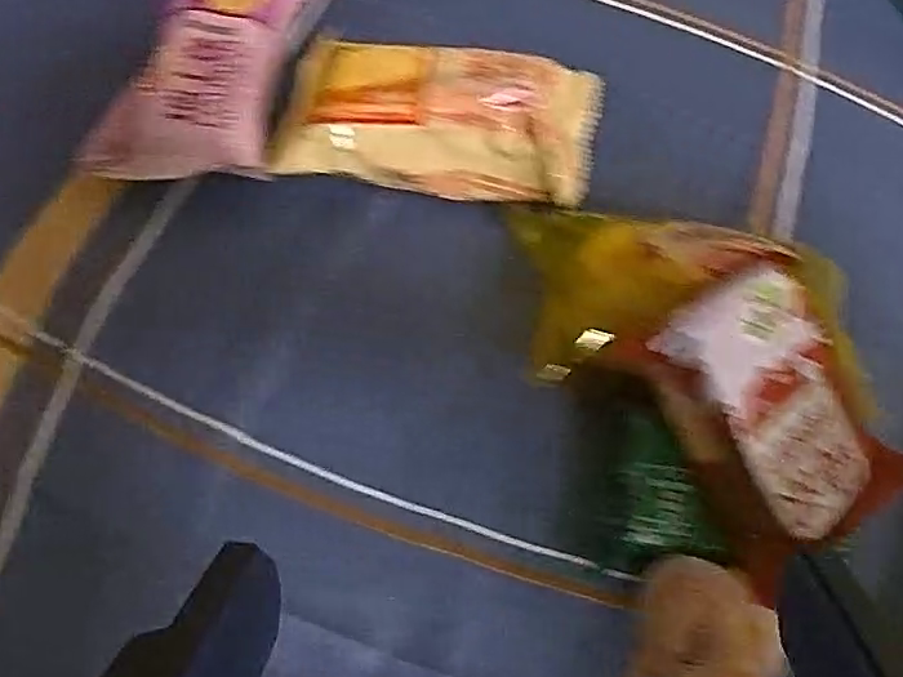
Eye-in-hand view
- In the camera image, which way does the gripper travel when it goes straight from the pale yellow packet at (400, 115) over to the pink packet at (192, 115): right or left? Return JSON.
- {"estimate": "left"}
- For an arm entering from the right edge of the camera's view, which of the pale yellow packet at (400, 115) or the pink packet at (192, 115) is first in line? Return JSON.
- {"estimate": "the pale yellow packet"}
